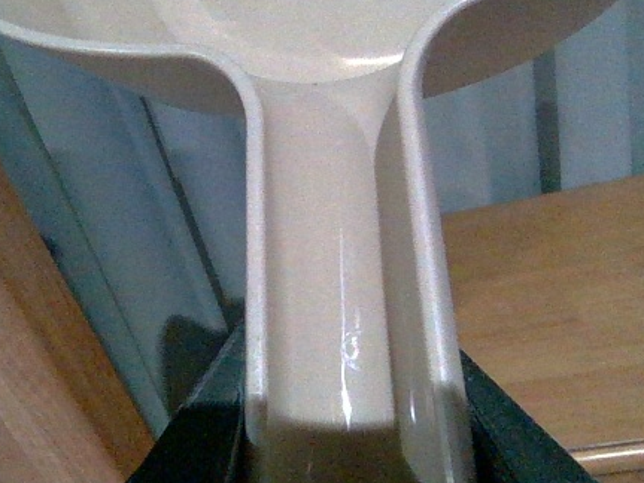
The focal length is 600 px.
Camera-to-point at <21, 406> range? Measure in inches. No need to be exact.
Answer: Approx. 16 inches.
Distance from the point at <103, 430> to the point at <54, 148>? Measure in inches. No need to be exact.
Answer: Approx. 17 inches.
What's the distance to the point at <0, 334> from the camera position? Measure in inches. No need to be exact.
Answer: Approx. 15 inches.
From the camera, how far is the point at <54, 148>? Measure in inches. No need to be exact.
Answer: Approx. 29 inches.
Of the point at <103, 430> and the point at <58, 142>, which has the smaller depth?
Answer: The point at <103, 430>.
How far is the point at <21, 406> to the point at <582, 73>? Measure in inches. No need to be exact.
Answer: Approx. 29 inches.
